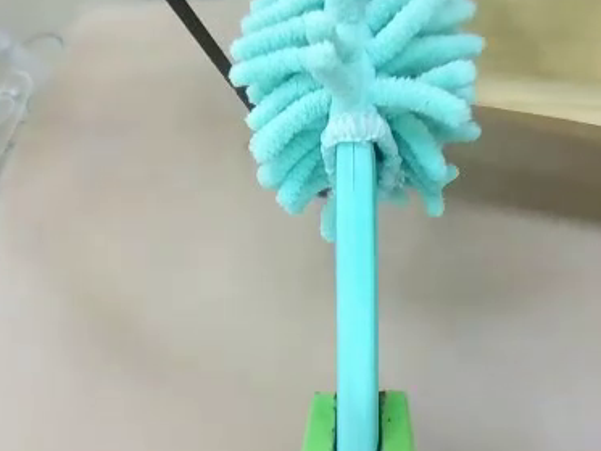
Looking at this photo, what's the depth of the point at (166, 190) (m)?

0.535 meters

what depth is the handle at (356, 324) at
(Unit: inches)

5.0 inches

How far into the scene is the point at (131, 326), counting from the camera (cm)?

49.5 centimeters

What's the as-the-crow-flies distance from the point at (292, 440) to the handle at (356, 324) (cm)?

32.0 centimeters

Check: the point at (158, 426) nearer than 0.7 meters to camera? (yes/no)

yes

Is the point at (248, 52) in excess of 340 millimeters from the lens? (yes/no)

no

